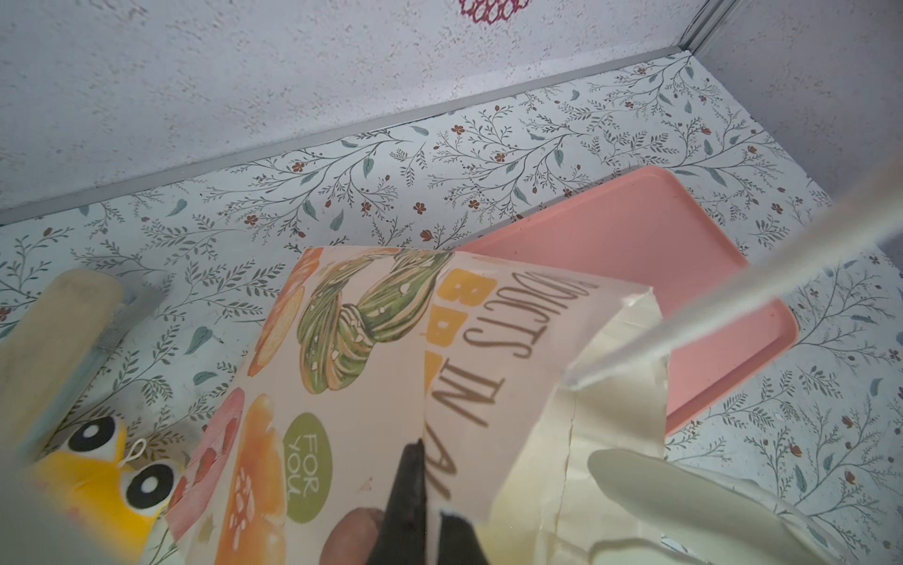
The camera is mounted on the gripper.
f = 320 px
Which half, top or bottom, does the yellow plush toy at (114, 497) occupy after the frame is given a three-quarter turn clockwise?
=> bottom
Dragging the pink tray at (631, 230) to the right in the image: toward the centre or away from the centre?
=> away from the centre
